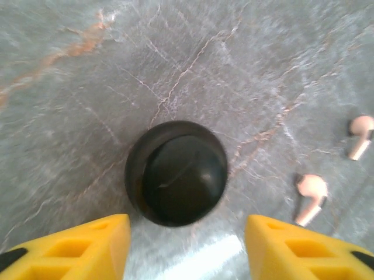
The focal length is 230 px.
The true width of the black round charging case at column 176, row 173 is 0.05 m.
